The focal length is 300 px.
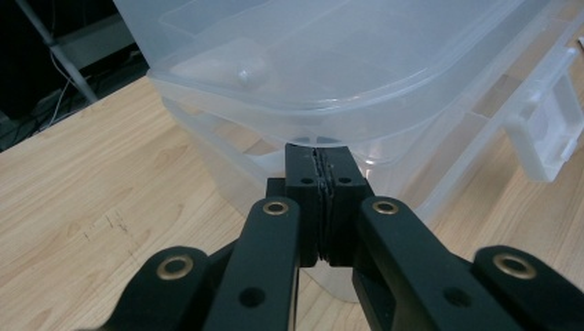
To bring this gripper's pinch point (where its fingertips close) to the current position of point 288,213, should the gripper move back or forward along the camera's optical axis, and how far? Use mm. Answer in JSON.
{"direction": "back", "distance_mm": 35}

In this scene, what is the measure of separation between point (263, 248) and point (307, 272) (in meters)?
0.15

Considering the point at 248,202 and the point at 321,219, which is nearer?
the point at 321,219

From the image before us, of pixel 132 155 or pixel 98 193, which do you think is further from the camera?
pixel 132 155

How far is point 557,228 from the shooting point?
0.21 meters

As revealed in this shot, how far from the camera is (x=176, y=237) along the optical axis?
0.793 feet

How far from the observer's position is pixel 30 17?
1.16 metres

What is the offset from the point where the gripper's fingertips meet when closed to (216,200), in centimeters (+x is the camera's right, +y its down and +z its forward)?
(-7.6, 2.9, 15.0)

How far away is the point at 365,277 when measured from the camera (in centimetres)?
8.1

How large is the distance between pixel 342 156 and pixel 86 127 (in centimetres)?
37.1

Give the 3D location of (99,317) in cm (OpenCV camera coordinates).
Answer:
(-13.4, 10.5, 20.6)

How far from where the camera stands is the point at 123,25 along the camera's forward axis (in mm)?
1442

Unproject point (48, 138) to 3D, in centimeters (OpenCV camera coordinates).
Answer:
(-29.2, -3.3, 35.5)

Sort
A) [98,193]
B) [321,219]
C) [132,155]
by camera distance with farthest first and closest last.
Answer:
1. [132,155]
2. [98,193]
3. [321,219]

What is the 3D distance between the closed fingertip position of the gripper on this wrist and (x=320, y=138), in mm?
20

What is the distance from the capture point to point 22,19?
1.37 m

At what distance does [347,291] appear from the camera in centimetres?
19.5

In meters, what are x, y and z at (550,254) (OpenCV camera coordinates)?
(0.173, 0.059, 0.199)

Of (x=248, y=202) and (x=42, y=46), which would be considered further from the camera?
(x=42, y=46)

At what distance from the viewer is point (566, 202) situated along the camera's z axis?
0.730 ft

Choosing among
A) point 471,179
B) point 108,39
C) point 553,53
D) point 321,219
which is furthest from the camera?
point 108,39

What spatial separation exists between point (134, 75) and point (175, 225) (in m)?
1.84

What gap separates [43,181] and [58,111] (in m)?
1.66

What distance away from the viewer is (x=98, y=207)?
27.2 centimetres

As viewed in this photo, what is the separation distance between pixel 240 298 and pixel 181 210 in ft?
0.74

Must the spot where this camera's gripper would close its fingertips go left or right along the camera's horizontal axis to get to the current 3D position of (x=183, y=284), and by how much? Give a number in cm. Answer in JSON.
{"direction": "left", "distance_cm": 3.0}

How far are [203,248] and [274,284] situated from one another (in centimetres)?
19.5
